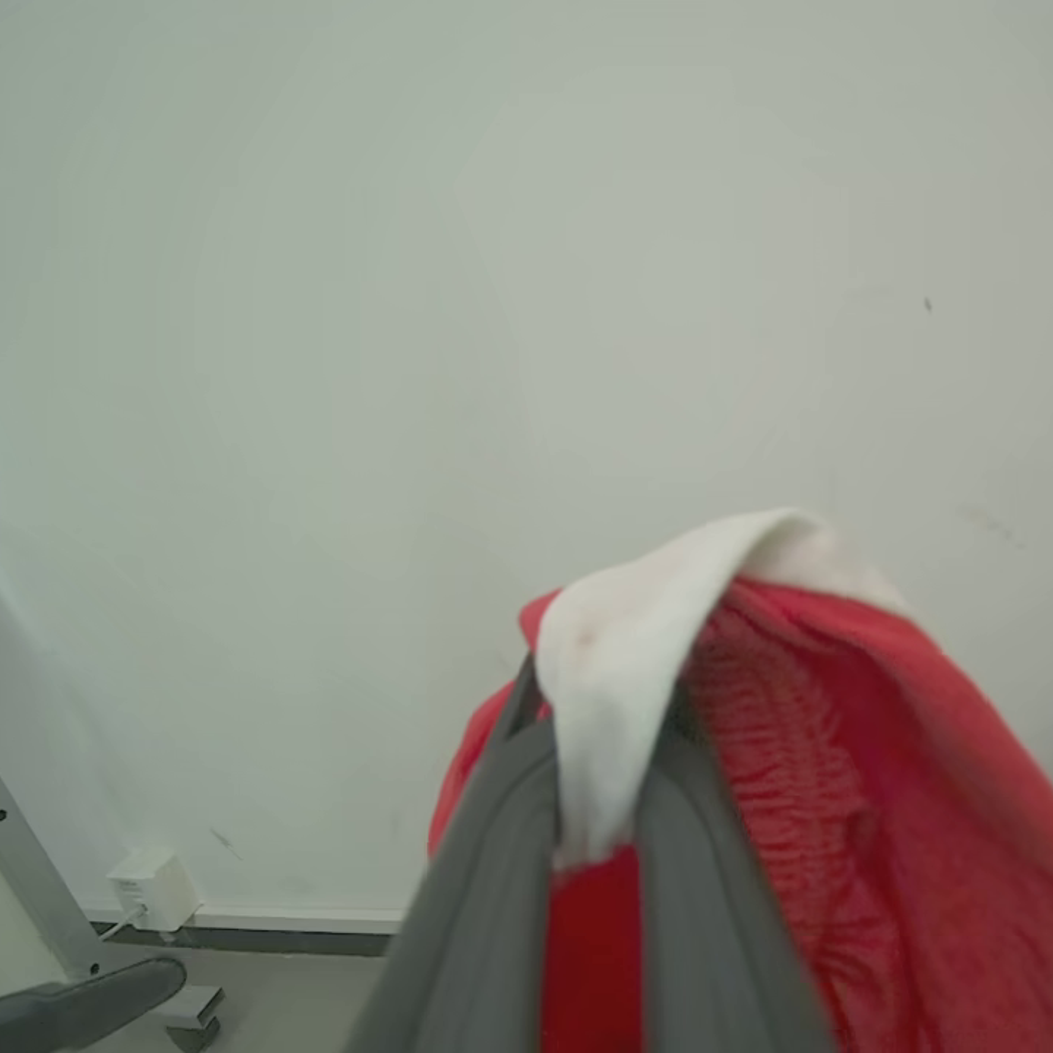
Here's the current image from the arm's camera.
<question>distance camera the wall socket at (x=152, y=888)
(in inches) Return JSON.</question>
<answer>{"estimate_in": 36}</answer>
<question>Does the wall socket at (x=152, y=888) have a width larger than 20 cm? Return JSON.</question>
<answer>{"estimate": false}</answer>
